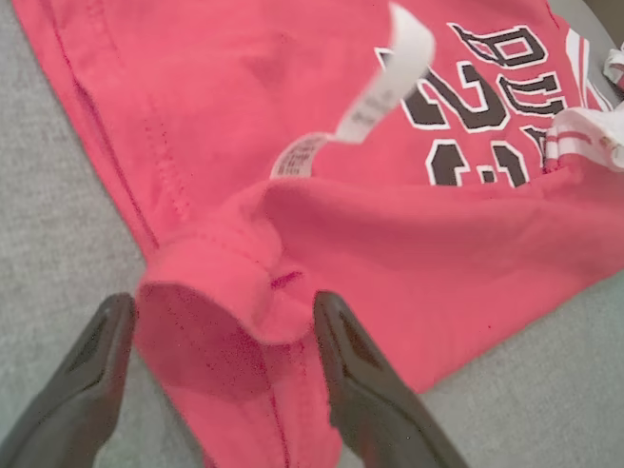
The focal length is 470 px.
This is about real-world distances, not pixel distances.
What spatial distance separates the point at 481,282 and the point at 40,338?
160 millimetres

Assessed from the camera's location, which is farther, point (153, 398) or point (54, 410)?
point (153, 398)

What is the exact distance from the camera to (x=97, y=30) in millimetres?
136

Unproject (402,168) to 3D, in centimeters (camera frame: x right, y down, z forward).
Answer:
(3.5, -2.6, 20.0)

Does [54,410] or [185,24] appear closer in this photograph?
[54,410]

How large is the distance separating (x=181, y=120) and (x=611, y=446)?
0.846 feet

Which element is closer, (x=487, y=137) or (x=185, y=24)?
(x=185, y=24)

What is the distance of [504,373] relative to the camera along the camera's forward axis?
204mm

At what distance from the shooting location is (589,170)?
0.908 feet

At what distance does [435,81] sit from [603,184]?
0.383 feet

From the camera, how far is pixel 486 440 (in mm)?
184

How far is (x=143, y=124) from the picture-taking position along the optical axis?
129 mm

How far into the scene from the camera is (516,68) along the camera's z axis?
11.83 inches

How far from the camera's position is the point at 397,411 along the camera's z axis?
0.252ft

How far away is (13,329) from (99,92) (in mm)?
70

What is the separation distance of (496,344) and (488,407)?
24 millimetres

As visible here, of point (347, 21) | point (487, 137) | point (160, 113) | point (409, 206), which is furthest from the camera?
point (487, 137)

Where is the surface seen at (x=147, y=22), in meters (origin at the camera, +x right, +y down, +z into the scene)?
(-0.053, -0.069, 0.149)

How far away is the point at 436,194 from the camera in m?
0.17

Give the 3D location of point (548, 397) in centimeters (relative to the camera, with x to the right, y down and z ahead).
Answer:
(10.2, 7.2, 22.0)

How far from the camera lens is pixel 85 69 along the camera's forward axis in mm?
128

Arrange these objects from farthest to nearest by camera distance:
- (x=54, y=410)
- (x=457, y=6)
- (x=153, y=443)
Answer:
(x=457, y=6)
(x=153, y=443)
(x=54, y=410)
